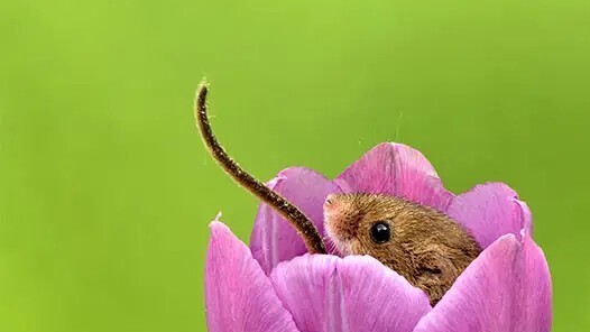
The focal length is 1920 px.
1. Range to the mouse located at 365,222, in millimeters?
288
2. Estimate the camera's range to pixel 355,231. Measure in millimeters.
289
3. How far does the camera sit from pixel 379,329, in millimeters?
272
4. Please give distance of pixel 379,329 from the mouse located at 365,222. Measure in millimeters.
24
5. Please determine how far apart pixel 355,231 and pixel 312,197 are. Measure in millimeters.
21
